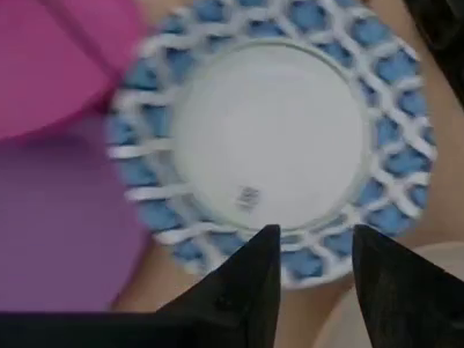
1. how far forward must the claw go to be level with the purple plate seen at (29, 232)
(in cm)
17.5 cm forward.
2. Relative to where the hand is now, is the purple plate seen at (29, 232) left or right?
I'd say left.
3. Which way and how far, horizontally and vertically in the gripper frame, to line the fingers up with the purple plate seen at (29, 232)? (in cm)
You'd move 22.4 cm left and 8.9 cm down.
